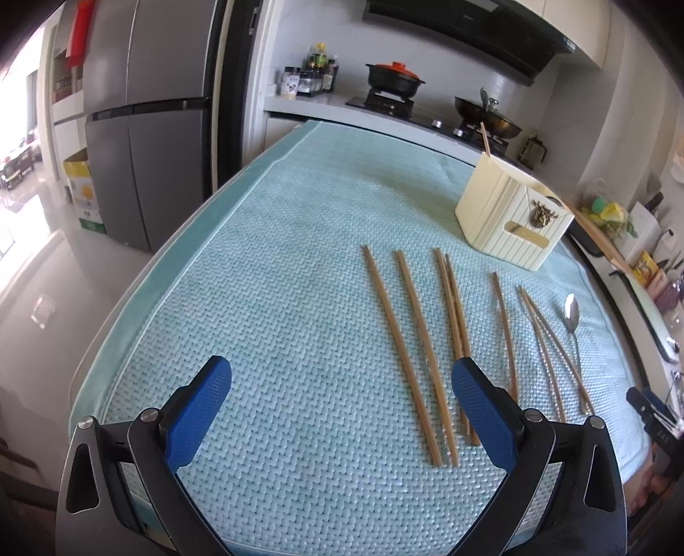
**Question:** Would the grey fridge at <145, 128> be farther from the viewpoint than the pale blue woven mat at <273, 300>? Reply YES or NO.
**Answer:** YES

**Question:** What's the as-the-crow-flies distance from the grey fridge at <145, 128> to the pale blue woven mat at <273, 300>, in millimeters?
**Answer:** 1033 mm

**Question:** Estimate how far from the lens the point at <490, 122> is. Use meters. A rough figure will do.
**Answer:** 0.76 m

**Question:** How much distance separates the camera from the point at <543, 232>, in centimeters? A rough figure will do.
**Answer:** 31 cm

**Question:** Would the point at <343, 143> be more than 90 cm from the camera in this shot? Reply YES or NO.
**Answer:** NO

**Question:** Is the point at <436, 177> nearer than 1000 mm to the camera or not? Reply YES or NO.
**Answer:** YES

